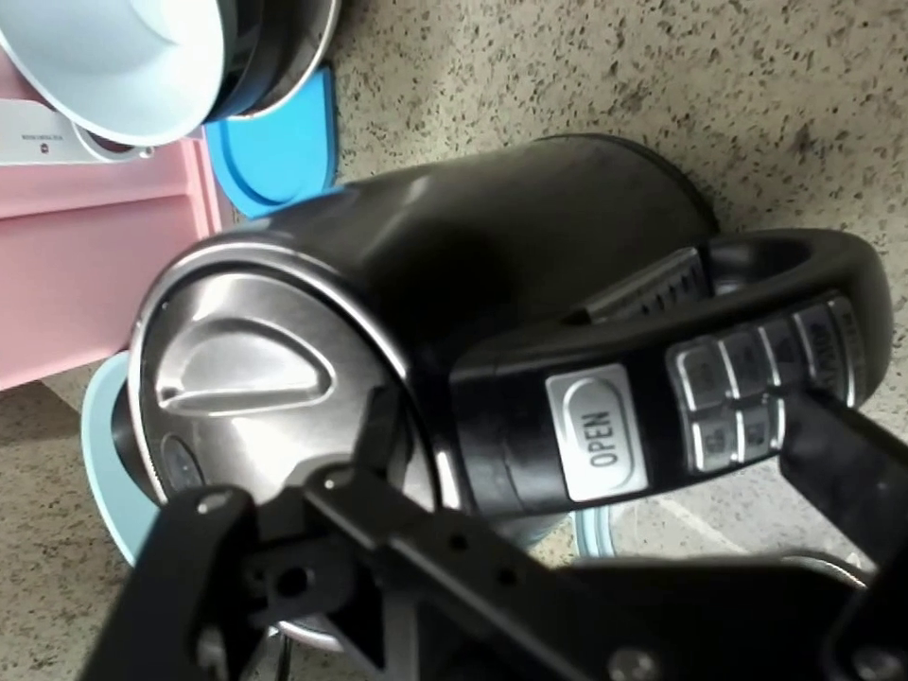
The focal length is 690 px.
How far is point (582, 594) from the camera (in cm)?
7.9
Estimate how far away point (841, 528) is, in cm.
13.7
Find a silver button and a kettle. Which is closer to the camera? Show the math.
Silver button: at (698, 360), depth ≈ 14.7 cm
Kettle: at (517, 285), depth ≈ 19.4 cm
Comparison: 14.7 < 19.4
Answer: silver button
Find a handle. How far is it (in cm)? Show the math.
Position in the image: (34, 133)
Opposite edges: (37, 102), (37, 164)
Size in the image = 164 - 102 = 62 px
Real size ≈ 3.4 cm
Distance from the camera = focal length · real size / size in the image = 690 · 3.4 / 62 = 37.8 cm
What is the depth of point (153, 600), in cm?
8.6
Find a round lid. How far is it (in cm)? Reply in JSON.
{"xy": [261, 370], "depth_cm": 18.0}
